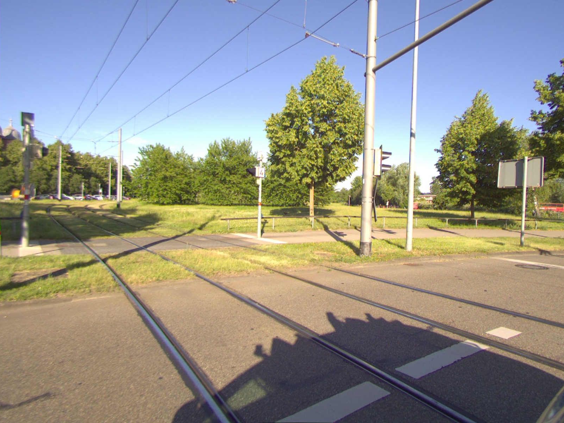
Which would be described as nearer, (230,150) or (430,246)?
(430,246)

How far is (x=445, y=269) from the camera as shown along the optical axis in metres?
8.39

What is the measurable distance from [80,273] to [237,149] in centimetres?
4363

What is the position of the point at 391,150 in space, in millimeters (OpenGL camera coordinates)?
(3211, 1710, -10085)

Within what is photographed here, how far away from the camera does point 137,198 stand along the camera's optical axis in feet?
161

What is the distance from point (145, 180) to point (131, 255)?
140ft

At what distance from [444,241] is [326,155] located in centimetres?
833

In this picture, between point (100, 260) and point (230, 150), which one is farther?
point (230, 150)

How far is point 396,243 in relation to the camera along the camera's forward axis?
12328 mm

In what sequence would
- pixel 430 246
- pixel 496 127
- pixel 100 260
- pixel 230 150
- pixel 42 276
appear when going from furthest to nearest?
1. pixel 230 150
2. pixel 496 127
3. pixel 430 246
4. pixel 100 260
5. pixel 42 276

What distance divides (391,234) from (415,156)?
6.15 metres

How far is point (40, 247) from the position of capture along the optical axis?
1021cm

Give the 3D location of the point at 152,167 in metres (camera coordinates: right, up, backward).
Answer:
(-18.63, 6.13, -51.35)

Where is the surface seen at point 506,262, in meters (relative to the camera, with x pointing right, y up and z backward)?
(6.32, -1.37, -9.62)

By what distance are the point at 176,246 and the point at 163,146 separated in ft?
141

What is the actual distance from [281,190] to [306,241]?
34349 mm

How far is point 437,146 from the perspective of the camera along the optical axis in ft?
84.9

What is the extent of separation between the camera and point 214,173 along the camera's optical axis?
51124 millimetres

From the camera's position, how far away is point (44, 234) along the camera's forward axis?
1295 centimetres

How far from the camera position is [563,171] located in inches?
655

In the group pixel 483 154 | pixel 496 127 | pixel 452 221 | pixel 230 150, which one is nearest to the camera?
pixel 496 127

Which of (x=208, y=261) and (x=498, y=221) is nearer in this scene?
(x=208, y=261)

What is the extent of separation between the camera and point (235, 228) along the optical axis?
17.1 m
